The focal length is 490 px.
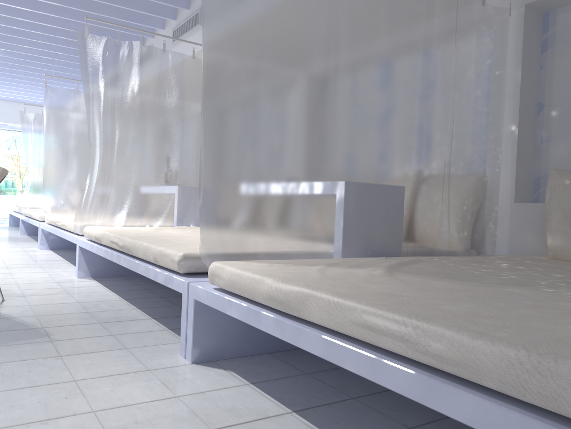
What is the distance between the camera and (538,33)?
3042 millimetres

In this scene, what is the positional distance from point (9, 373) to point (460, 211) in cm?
231

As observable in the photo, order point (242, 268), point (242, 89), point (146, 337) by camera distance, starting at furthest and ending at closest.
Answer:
1. point (146, 337)
2. point (242, 89)
3. point (242, 268)

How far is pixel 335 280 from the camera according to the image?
4.70 feet

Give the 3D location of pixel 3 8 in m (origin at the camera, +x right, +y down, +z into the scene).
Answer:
(-2.92, -2.13, 5.11)

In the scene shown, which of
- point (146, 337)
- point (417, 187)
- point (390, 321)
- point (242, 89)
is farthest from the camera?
point (417, 187)

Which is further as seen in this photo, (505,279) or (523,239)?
(523,239)

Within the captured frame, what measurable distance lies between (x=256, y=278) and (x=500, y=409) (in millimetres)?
839

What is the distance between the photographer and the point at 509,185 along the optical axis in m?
3.00

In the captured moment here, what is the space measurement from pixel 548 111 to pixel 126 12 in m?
4.13

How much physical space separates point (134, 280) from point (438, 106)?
8.21 feet

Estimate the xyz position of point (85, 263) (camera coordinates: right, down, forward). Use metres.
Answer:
(-1.52, 0.37, 3.75)

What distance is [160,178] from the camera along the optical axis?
4126 mm

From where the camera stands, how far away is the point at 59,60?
6.71 meters

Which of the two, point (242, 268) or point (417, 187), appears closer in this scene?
point (242, 268)

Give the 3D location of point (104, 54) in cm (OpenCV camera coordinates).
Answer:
(-139, -123, 380)

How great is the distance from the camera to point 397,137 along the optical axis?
2.52m

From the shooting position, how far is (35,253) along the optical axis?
516 centimetres

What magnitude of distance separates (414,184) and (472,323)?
5.72 ft

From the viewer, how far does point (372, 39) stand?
236 centimetres

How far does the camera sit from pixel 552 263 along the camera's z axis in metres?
2.30

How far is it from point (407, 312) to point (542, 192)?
7.90 ft

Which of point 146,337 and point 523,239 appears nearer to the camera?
point 146,337
